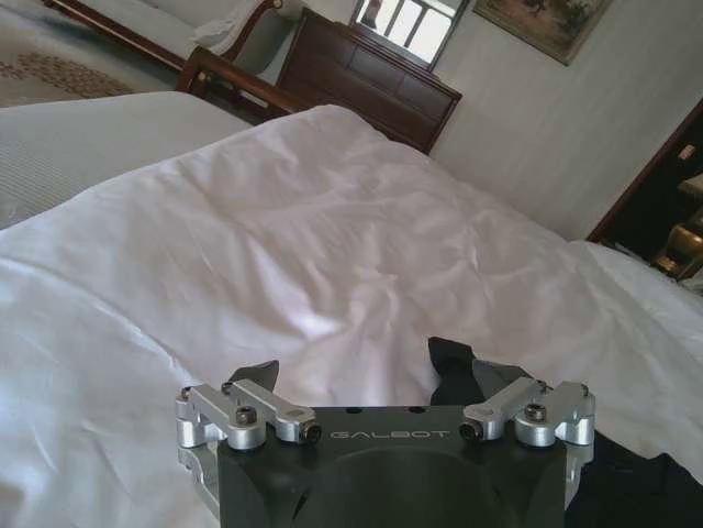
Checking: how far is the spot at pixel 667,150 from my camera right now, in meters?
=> Looks like 3.164 meters.
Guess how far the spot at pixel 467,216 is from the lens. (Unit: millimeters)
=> 1062 millimeters or so.
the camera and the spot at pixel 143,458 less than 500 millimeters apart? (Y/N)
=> Y
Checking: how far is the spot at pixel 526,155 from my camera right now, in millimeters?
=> Close to 3392 millimeters.
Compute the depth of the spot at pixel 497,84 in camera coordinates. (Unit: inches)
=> Somewhere near 126.5 inches.
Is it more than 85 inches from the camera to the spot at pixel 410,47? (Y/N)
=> Y
